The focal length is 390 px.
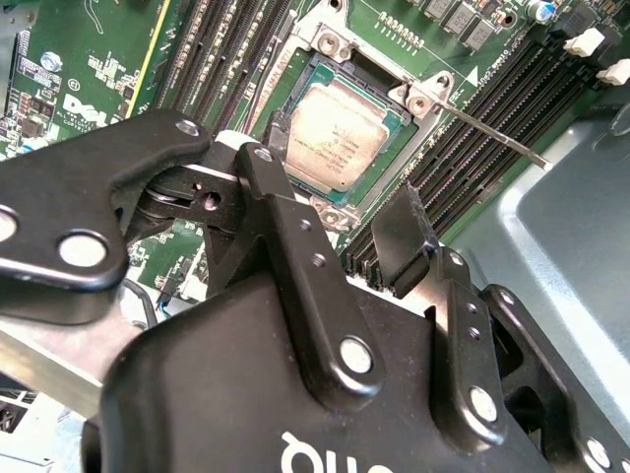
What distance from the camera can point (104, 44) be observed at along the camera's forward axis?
6.52 inches

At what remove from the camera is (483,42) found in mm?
155

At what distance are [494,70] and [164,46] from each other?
0.137 m

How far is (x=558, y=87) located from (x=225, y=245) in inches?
6.28

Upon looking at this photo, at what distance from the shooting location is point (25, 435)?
0.213 meters

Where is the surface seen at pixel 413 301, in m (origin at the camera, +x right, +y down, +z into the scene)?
(0.030, 0.019, 0.115)

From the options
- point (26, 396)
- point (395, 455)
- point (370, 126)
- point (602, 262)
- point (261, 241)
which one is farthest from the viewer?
point (26, 396)

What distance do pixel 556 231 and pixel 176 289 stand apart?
0.212 m

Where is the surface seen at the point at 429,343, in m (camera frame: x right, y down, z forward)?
(0.027, 0.025, 0.089)

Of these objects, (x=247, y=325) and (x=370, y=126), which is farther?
(x=370, y=126)

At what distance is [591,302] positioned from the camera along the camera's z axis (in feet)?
0.470

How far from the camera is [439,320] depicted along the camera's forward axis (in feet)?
0.311

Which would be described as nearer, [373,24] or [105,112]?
[373,24]

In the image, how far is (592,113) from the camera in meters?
0.177

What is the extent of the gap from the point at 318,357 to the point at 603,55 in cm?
16.4

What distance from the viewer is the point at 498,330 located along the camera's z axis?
115 mm

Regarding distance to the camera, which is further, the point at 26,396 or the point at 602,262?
the point at 26,396

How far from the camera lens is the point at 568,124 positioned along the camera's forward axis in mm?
182

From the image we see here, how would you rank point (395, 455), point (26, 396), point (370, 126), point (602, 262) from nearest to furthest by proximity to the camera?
1. point (395, 455)
2. point (602, 262)
3. point (370, 126)
4. point (26, 396)

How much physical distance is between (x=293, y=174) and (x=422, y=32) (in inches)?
3.28

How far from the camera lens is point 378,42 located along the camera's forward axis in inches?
6.41

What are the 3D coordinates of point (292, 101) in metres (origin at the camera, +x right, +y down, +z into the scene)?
(-0.009, -0.060, 0.175)

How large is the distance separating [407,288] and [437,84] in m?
0.099
